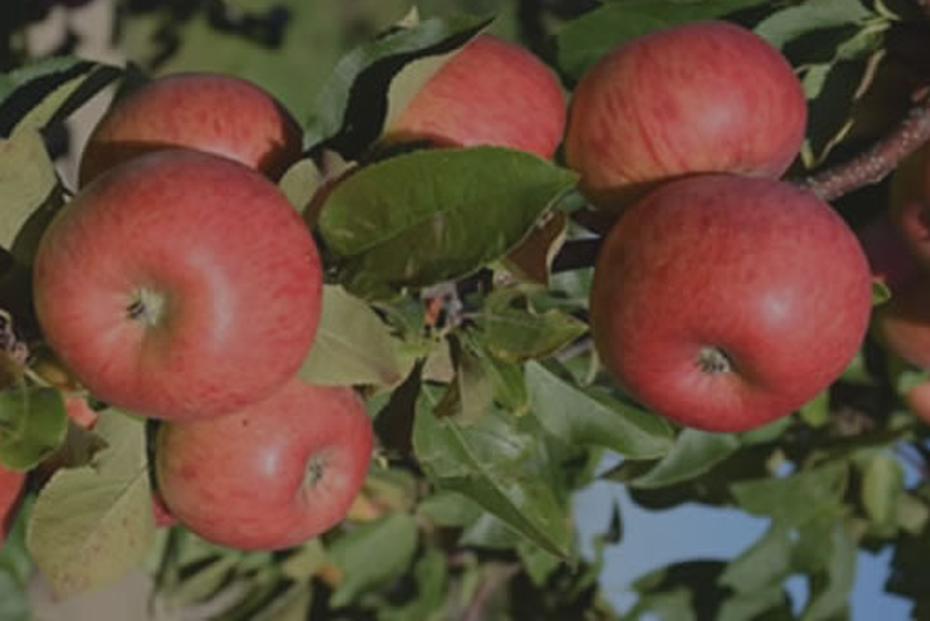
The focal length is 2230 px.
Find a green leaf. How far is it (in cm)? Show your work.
Pixel: (436, 215)
Opposite edges: (328, 244), (573, 176)
Apparent size = sqrt((573 - 328)^2 + (244 - 176)^2) = 254 px
Real size: about 6.9 cm
Depth = focal length * real size / apparent size = 2230 * 6.9 / 254 = 60.6 cm
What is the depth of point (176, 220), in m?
0.579
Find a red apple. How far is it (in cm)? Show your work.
Pixel: (180, 284)
Opposite edges: (33, 273), (319, 299)
Apparent size = sqrt((319 - 33)^2 + (299 - 273)^2) = 287 px
Real size: about 7.5 cm
Depth = focal length * real size / apparent size = 2230 * 7.5 / 287 = 58.3 cm
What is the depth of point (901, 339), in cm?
79.8
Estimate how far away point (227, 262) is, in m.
0.582
